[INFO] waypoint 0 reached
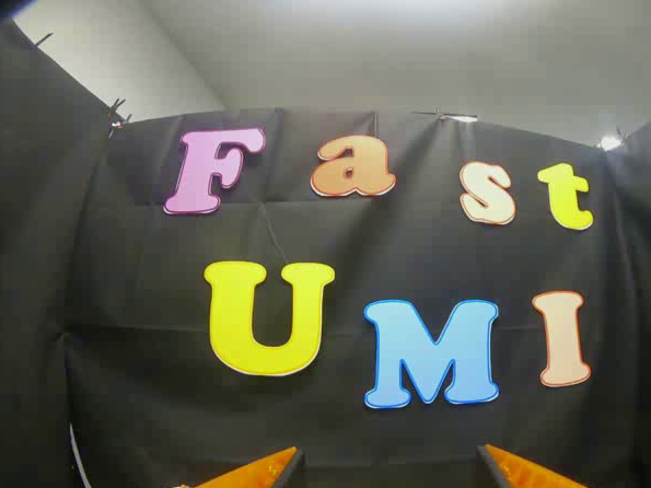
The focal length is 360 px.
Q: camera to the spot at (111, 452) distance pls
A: 69.0 centimetres
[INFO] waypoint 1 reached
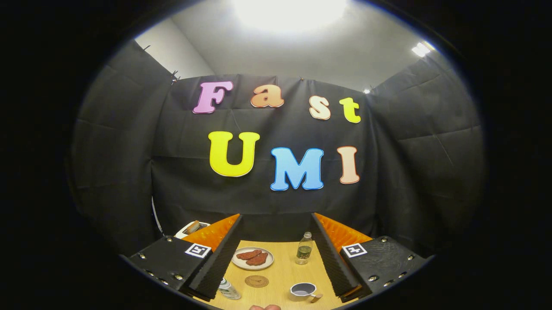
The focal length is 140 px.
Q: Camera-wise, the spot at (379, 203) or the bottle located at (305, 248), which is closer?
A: The bottle located at (305, 248)
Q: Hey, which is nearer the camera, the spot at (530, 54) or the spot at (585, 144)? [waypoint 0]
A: The spot at (585, 144)
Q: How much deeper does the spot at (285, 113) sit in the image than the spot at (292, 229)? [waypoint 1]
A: 14.9 centimetres
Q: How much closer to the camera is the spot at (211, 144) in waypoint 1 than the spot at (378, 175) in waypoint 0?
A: 23.4 centimetres
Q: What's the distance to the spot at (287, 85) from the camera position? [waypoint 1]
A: 99.9 centimetres
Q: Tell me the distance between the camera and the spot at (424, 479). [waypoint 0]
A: 63.4 centimetres
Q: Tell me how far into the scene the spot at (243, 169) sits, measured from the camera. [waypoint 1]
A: 79.6 centimetres
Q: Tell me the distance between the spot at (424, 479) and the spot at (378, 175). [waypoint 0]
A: 93.9 centimetres
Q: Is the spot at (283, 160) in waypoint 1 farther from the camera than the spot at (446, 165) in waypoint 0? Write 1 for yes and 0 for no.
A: 0
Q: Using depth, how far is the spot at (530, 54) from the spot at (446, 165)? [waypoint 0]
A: 144.1 centimetres
